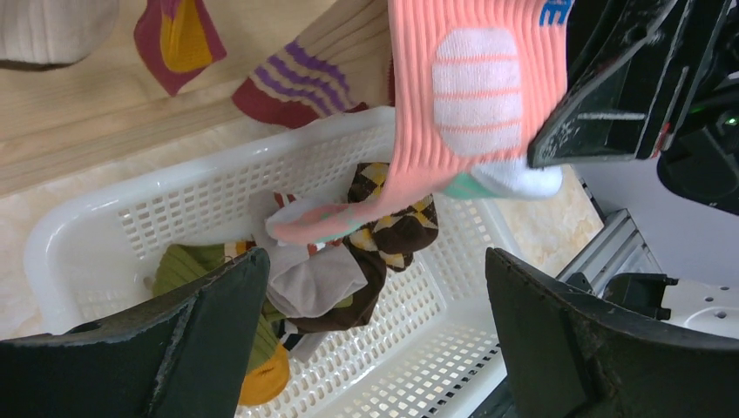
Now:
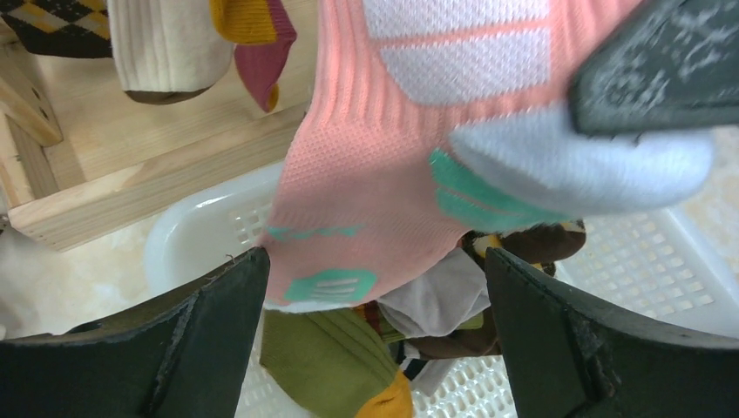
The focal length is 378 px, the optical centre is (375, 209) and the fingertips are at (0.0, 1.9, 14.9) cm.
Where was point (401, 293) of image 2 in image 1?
[285, 280]
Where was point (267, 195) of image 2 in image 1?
[160, 195]
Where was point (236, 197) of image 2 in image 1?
[129, 198]
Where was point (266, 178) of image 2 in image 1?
[160, 179]
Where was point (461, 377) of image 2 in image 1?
[331, 345]
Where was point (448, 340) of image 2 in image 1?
[322, 319]
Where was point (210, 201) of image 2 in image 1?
[103, 205]
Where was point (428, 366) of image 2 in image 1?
[304, 338]
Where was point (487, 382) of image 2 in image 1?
[352, 347]
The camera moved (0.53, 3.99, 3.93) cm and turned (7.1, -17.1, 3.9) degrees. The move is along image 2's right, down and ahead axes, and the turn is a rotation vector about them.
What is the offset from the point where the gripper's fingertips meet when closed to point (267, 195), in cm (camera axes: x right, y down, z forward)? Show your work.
Same point in image 1: (160, 195)
Lens distortion: small
Without the rotation = (160, 195) rotated by (-7.1, 17.1, -3.9) degrees = (291, 251)
Shift in y = 251 - 195 = 56 px
Pixels from centre = 251 - 209 = 42 px
Depth = (focal length * move down - pixels from centre * move ahead) / shift = (378 * 3.99 - 42 * 3.93) / 56 = (1508.22 - 165.06) / 56 = 1343.16 / 56 = 24.0 cm
Right of the camera = (x - centre x) * depth / focal length = (267 - 375) * 24.0 / 378 = -6.9 cm
Down from the camera = (y - centre y) * depth / focal length = (195 - 209) * 24.0 / 378 = -0.9 cm
From the fingertips = (right, down, depth) - fingertips = (-6.9, -0.9, 24.0) - (0.0, 1.9, 14.9) = (-6.9, -2.8, 9.1) cm
Would the fingertips close on that exact spot? no
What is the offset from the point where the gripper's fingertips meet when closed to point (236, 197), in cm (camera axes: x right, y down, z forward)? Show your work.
Same point in image 1: (129, 198)
Lens distortion: small
Without the rotation = (129, 198) rotated by (-7.1, 17.1, -3.9) degrees = (267, 255)
Shift in y = 255 - 197 = 58 px
Pixels from centre = 255 - 209 = 46 px
Depth = (focal length * move down - pixels from centre * move ahead) / shift = (378 * 3.99 - 46 * 3.93) / 58 = (1508.22 - 180.78) / 58 = 1327.44 / 58 = 22.9 cm
Right of the camera = (x - centre x) * depth / focal length = (236 - 375) * 22.9 / 378 = -8.4 cm
Down from the camera = (y - centre y) * depth / focal length = (197 - 209) * 22.9 / 378 = -0.7 cm
From the fingertips = (right, down, depth) - fingertips = (-8.4, -0.7, 22.9) - (0.0, 1.9, 14.9) = (-8.4, -2.6, 8.0) cm
Would the fingertips close on that exact spot? no
